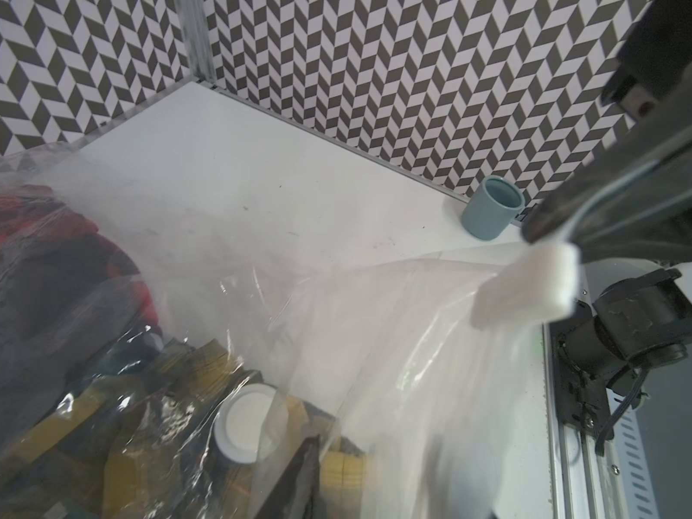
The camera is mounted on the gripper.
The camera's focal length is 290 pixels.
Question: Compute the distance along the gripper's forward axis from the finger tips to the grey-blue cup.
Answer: around 36.5 cm

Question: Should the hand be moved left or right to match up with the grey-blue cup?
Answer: right

